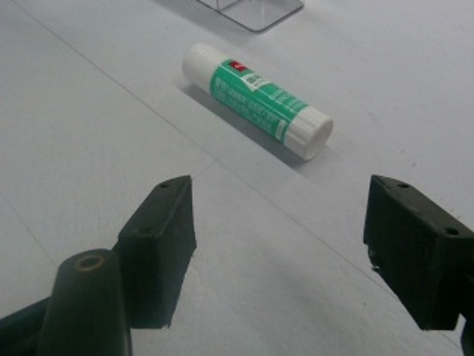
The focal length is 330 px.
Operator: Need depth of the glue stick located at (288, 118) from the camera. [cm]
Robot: 16.8cm.
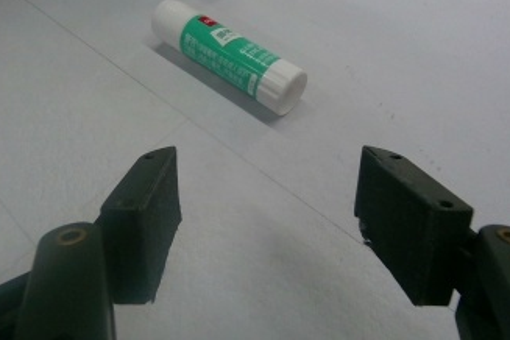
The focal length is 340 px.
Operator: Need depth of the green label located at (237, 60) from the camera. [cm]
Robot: 17.3cm.
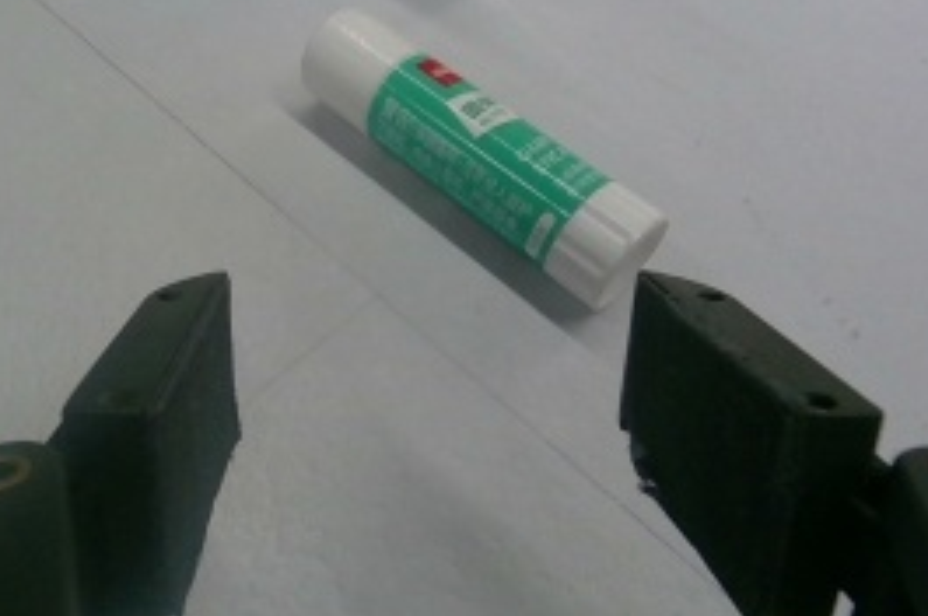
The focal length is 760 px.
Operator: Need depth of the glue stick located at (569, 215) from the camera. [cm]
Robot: 16.1cm.
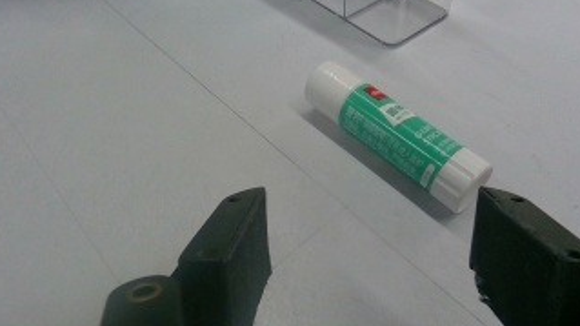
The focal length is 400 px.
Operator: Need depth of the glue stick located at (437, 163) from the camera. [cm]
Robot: 16.5cm.
